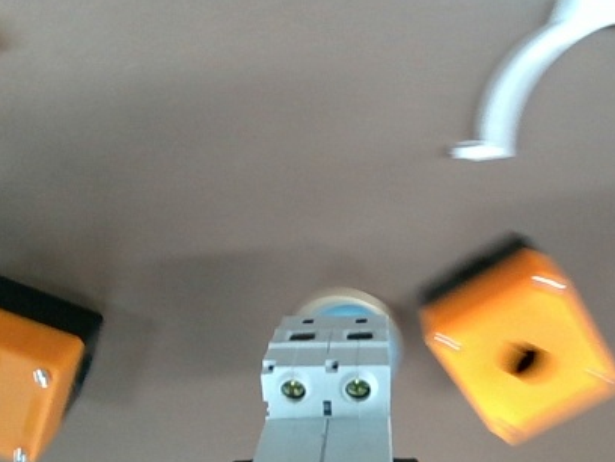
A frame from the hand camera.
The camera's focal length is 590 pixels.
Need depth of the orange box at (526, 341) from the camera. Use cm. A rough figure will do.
29 cm

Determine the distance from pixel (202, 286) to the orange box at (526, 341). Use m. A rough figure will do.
0.19 m

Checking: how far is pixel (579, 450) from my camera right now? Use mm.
384 mm

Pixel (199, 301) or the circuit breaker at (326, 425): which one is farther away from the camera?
pixel (199, 301)

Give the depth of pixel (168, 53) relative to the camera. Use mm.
319 mm

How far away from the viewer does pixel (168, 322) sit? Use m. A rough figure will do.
0.37 m

